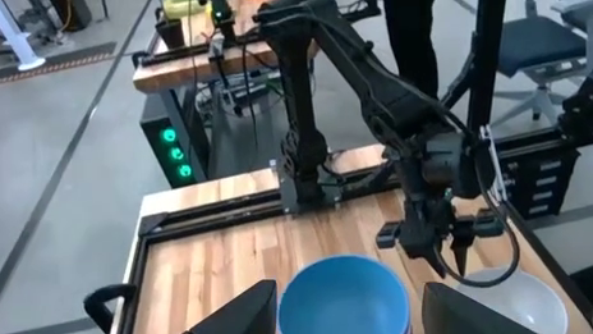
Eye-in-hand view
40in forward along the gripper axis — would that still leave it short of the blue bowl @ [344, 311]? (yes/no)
no

